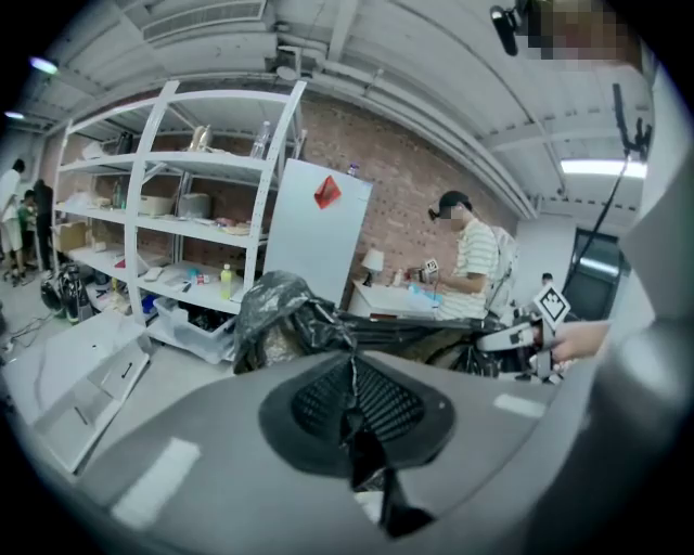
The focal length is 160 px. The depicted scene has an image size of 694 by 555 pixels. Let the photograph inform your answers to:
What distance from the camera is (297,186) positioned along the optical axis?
33.33 inches

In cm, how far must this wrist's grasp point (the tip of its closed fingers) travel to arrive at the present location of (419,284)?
217.5

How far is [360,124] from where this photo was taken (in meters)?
1.353

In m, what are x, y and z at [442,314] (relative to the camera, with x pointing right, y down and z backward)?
(0.591, 0.263, -0.921)

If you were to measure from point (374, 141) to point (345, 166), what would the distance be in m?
0.454

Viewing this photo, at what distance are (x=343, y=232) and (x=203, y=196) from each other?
1.263m

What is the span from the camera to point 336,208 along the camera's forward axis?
0.939 metres

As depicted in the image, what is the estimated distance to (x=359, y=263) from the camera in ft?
5.812

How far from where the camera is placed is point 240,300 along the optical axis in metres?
0.948

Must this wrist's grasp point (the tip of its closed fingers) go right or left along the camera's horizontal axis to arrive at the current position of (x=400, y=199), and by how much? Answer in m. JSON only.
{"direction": "right", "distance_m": 0.581}

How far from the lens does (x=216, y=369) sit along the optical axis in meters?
0.981

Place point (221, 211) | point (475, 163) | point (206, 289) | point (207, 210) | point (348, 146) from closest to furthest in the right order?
point (206, 289)
point (207, 210)
point (221, 211)
point (348, 146)
point (475, 163)

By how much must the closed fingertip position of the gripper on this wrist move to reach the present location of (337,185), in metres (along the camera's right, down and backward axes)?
(-0.070, -0.570, -0.789)

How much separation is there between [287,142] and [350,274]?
143.8 centimetres

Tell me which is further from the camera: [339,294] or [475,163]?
[475,163]

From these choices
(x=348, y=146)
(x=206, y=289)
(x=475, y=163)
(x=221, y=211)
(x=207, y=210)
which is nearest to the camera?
(x=206, y=289)

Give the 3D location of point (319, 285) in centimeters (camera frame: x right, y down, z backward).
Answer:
(-18.9, 8.3, -105.2)

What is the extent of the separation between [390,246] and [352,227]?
3.102 ft

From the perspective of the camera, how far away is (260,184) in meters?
0.745

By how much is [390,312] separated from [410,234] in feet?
3.405

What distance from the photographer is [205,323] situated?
891 millimetres

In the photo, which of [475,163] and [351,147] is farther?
[475,163]

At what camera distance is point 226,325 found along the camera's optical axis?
0.893 m

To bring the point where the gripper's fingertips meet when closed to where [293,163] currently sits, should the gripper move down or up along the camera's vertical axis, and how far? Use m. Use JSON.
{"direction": "up", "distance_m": 0.678}

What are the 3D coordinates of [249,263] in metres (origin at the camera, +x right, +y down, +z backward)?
(-0.562, -0.052, -0.851)

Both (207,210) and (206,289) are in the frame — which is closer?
(206,289)

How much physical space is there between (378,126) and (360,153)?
1.383 feet
